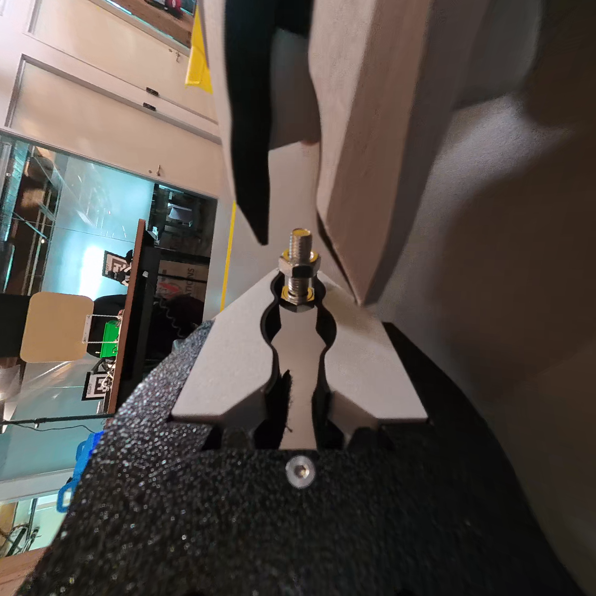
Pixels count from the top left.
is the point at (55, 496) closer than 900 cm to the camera yes
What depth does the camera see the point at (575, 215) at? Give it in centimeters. about 7.6 cm
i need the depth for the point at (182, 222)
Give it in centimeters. about 379.8 cm
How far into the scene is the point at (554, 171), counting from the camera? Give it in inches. about 3.2 in
